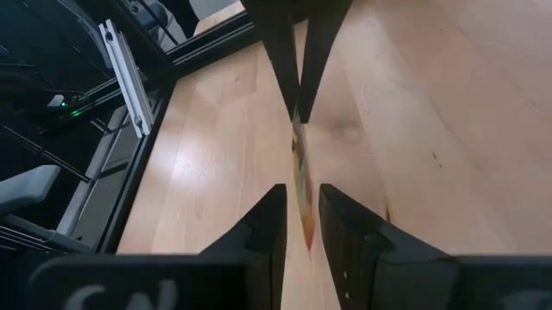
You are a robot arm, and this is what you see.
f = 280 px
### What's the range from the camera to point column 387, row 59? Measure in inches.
9.5 inches

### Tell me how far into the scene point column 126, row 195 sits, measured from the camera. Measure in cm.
28.9 centimeters

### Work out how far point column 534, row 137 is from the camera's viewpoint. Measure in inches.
6.0 inches

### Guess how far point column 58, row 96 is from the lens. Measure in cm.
47.0 centimeters

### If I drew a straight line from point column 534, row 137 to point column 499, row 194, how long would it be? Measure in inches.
1.6 inches

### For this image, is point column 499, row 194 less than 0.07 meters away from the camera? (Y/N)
N

